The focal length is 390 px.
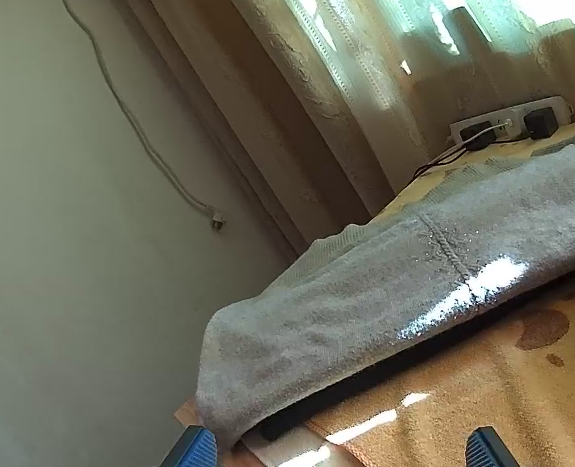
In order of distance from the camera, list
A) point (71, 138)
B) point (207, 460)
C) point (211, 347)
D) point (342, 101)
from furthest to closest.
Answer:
point (71, 138) > point (342, 101) > point (211, 347) > point (207, 460)

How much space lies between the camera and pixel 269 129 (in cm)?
98.2

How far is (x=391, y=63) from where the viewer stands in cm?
72.1

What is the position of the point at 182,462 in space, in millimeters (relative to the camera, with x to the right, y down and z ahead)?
(-30, 58, 86)

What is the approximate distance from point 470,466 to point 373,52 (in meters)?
0.75

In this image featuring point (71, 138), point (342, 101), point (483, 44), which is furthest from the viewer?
point (71, 138)

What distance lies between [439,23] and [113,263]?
942 millimetres

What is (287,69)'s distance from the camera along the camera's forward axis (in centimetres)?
83.4

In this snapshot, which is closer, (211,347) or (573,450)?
(573,450)

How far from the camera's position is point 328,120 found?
0.85 metres

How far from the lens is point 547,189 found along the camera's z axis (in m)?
0.27

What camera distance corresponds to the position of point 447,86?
693 millimetres

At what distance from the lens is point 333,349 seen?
0.25 meters

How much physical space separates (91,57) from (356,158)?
86.3cm

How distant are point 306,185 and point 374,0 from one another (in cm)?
50.9

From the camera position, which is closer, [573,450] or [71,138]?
[573,450]

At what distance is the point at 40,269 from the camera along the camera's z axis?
0.88m

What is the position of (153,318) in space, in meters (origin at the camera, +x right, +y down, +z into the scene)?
(-0.374, 0.217, 1.004)

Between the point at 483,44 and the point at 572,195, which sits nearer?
the point at 572,195

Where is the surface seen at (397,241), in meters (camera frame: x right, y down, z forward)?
(0.092, 0.005, 0.316)

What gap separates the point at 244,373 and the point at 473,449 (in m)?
0.22

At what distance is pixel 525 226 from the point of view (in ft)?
0.81

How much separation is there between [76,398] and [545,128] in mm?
1208
